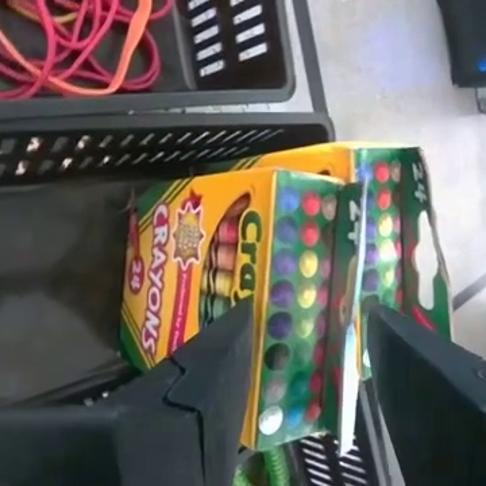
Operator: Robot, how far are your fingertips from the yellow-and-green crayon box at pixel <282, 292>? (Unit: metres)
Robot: The gap is 0.012 metres.
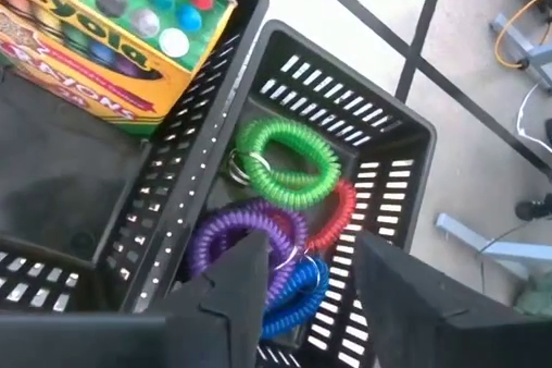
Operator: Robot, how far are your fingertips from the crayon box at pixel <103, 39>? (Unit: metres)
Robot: The gap is 0.084 metres.
